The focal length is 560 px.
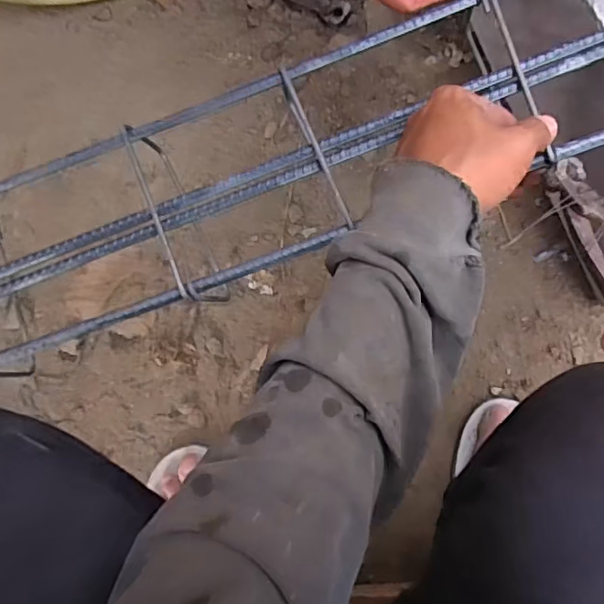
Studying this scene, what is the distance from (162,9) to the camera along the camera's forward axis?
651 millimetres

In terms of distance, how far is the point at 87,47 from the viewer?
67.1 centimetres

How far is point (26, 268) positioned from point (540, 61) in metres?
0.392

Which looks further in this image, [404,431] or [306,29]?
[306,29]

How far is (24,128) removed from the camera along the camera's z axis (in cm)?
68.1

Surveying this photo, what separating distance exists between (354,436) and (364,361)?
0.034 meters

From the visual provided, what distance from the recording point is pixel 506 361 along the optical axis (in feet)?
1.903

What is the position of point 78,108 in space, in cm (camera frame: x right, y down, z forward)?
(-26.5, -23.1, 67.8)

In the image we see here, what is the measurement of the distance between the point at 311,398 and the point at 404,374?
55 mm

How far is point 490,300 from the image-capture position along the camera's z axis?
1.907ft

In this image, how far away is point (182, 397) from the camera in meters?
0.636

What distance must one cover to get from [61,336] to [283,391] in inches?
8.21

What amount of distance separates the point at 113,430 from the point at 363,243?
18.08 inches

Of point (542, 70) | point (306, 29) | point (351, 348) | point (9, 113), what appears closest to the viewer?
point (351, 348)

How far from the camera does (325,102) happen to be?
0.615 metres

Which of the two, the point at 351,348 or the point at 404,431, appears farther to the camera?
the point at 404,431

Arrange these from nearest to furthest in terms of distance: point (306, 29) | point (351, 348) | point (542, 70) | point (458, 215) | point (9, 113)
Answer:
point (351, 348) → point (458, 215) → point (542, 70) → point (306, 29) → point (9, 113)

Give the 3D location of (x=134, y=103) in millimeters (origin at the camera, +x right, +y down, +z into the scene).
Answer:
(-198, -236, 669)

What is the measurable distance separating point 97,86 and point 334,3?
29.6cm

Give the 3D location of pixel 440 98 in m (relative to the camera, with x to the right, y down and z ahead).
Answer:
(0.086, -0.126, 0.333)

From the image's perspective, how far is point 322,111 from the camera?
61.6 centimetres

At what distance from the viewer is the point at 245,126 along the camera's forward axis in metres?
0.631

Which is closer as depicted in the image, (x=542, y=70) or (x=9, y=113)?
(x=542, y=70)
